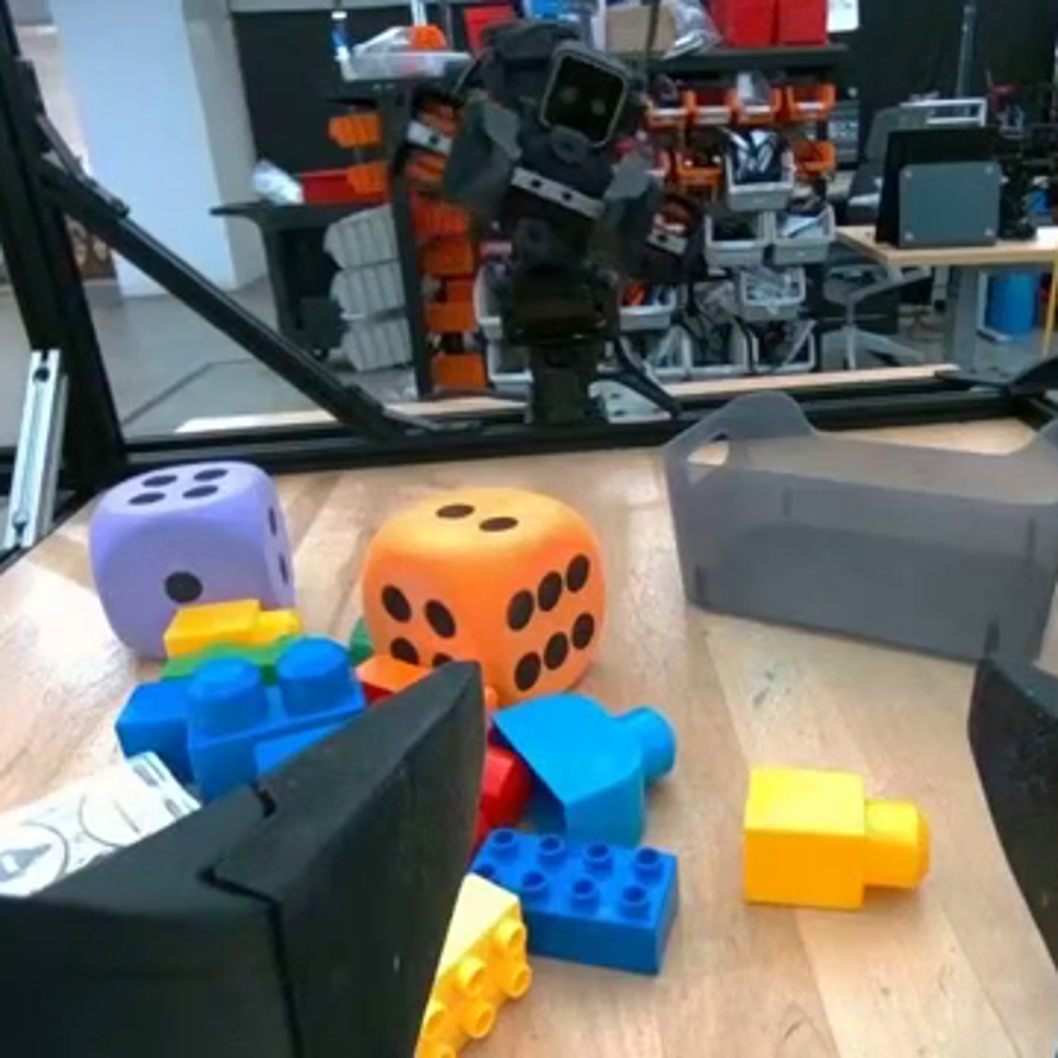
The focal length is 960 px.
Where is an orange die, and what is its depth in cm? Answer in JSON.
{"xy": [480, 603], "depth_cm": 37.9}
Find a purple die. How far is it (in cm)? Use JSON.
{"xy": [195, 545], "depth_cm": 45.0}
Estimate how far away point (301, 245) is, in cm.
337.3
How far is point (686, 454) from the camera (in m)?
0.508
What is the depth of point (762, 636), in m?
0.467
